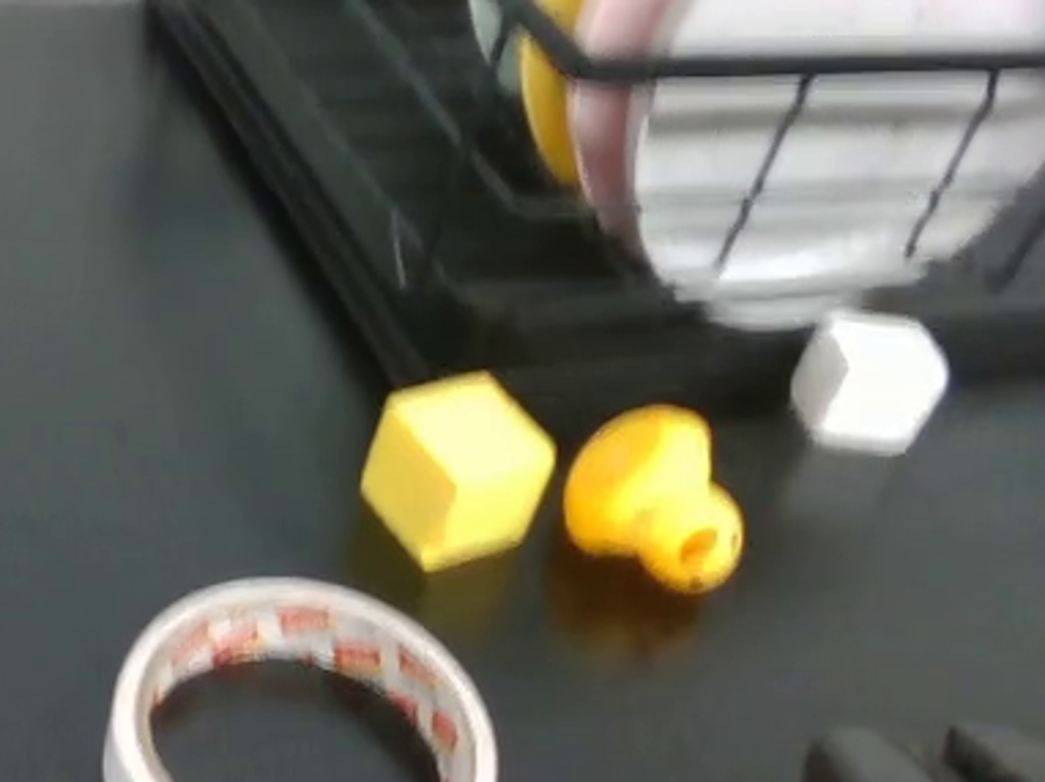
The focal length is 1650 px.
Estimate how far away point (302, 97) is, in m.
0.618
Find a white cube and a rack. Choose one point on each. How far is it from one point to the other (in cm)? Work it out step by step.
White cube: at (874, 375), depth ≈ 54.5 cm
Rack: at (313, 12), depth ≈ 70.7 cm
Difference across the image ≈ 24.3 cm
Depth difference = 70.7 − 54.5 = 16.2 cm
Straight-line distance = √(difference across the image² + depth difference²) = √(24.3² + 16.2²) = 29.2 cm
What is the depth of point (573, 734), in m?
0.433
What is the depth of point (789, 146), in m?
0.553
